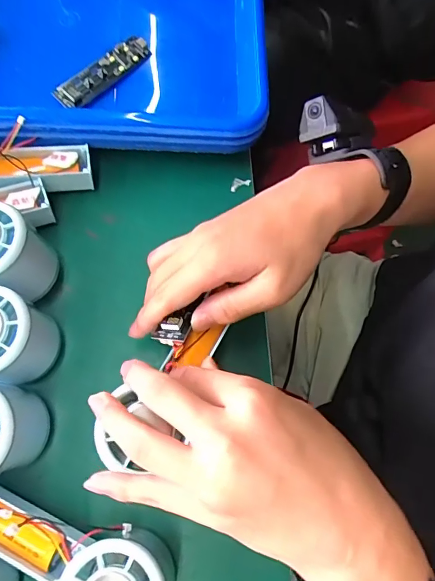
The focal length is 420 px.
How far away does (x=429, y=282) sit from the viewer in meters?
0.283

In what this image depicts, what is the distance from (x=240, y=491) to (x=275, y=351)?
30.0 cm

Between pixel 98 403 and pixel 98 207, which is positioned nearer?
pixel 98 403

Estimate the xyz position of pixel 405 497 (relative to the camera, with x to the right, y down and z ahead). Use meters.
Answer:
(0.129, 0.142, 0.288)

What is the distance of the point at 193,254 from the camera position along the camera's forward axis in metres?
0.263

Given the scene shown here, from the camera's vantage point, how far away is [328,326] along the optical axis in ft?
1.538

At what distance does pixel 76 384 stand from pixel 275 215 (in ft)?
0.608

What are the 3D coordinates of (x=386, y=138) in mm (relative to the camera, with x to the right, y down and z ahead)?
(269, -241, 669)

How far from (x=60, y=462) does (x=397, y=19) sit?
0.561 meters

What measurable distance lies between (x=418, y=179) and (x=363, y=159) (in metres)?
0.056

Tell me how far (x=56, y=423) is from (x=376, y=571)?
8.48 inches

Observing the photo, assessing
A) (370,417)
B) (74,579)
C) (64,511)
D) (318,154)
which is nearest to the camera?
(74,579)

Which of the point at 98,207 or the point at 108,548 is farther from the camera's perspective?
the point at 98,207

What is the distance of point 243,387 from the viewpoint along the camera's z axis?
0.202 metres

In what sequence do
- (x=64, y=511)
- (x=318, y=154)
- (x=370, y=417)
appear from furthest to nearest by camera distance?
(x=370, y=417), (x=318, y=154), (x=64, y=511)

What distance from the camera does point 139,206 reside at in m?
0.356

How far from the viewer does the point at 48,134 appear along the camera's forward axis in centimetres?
32.2

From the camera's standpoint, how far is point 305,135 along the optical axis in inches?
12.18

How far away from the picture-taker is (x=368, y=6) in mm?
481

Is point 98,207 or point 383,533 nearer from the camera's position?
point 383,533

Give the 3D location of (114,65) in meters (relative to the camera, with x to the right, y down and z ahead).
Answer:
(-0.086, -0.188, 0.352)

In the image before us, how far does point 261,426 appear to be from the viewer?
0.192 metres

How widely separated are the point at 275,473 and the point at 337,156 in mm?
225
